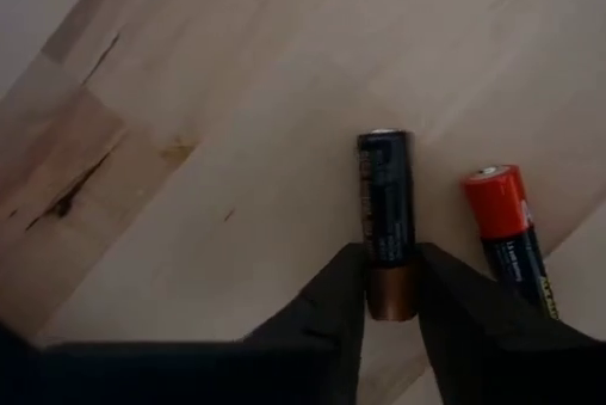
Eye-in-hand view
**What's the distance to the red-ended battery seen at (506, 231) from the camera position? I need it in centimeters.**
9.7 centimeters

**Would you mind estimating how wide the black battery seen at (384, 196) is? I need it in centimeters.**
1.3 centimeters

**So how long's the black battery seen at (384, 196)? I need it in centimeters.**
4.8 centimeters

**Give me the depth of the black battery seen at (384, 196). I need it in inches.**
3.8 inches

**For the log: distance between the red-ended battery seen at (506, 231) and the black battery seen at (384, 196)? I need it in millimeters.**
32 millimeters

